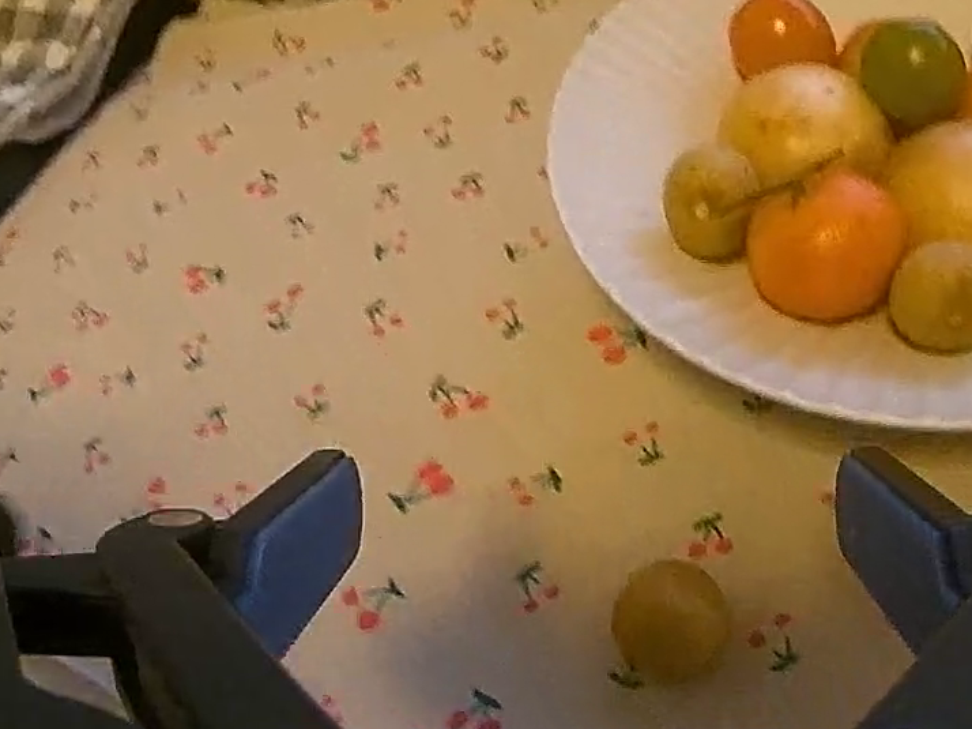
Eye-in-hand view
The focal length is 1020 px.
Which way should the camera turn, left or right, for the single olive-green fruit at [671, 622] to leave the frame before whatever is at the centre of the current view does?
left
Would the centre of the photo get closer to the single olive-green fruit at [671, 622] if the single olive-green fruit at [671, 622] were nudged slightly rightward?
no
